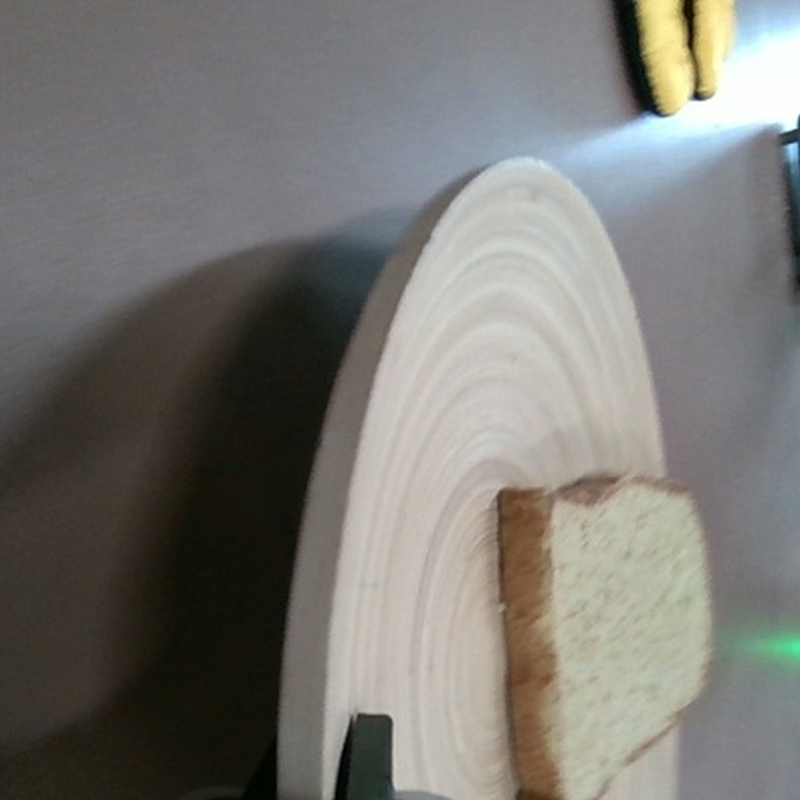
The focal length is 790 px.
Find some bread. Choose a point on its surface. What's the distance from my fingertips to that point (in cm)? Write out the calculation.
Where the fingertips would meet: pixel (330, 789), depth ≈ 16.4 cm
Bread: pixel (605, 576), depth ≈ 27.1 cm
Ahead = object depth - fingertip depth = 27.1 - 16.4 = 10.7 cm
Right of the fingertips ≈ 8.8 cm
Down from the fingertips ≈ -3.3 cm
Straight-line distance = √(ahead² + right² + down²) = √(10.7² + 8.8² + (-3.3)²) = 14.2 cm
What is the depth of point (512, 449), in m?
0.255
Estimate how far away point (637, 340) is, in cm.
31.4
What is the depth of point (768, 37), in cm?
87.1
